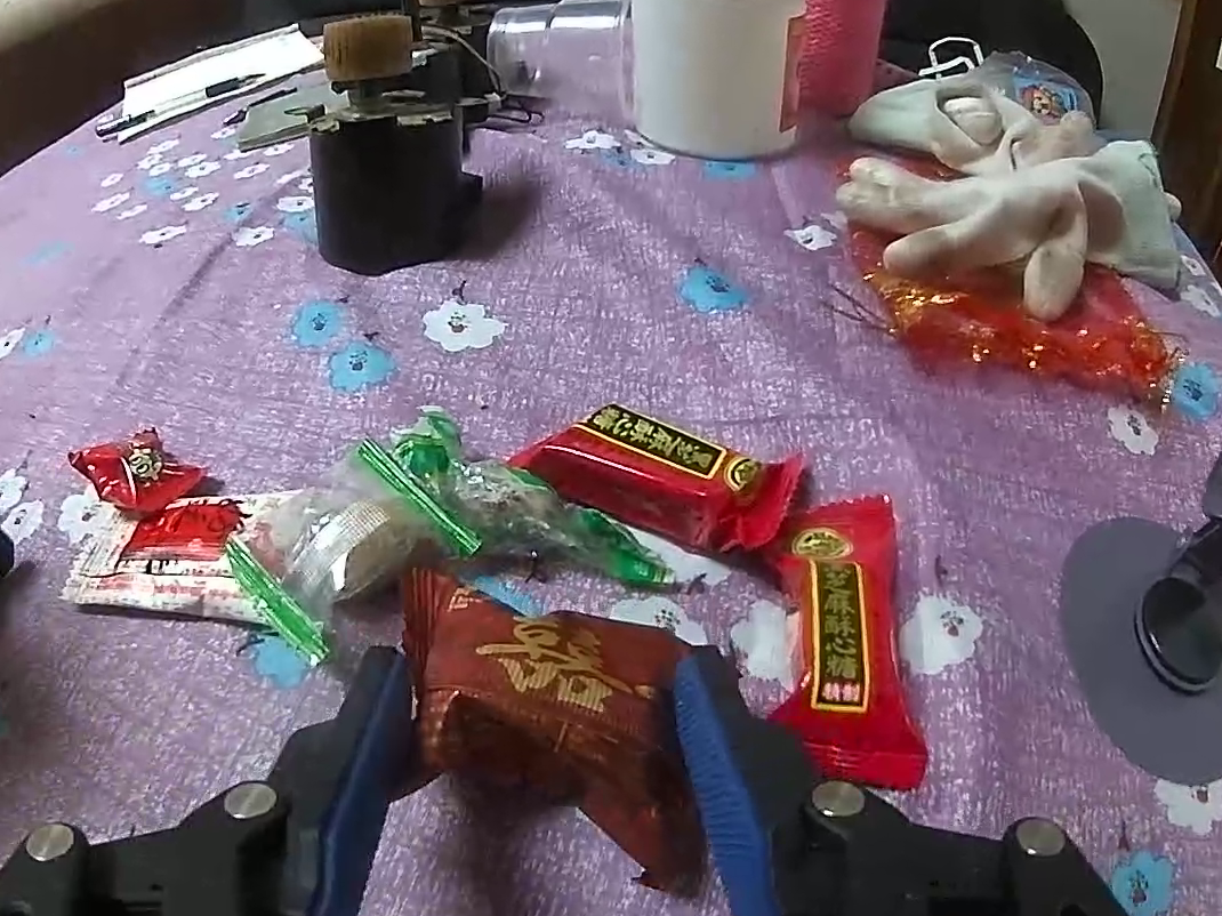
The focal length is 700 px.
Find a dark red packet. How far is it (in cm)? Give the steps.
Pixel: (684, 487)
Edge pixels: (536, 443), (786, 513)
Apparent size = √((786 - 536)² + (513 - 443)²) = 260 px
Actual size ≈ 5.9 cm
Distance = focal length · actual size / apparent size = 700 · 5.9 / 260 = 15.9 cm
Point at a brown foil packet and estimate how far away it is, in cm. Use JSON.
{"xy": [557, 702], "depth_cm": 10.8}
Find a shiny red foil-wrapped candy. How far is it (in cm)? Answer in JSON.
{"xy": [133, 471], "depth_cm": 16.9}
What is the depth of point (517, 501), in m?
0.15
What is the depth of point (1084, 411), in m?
0.17
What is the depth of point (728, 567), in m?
0.16
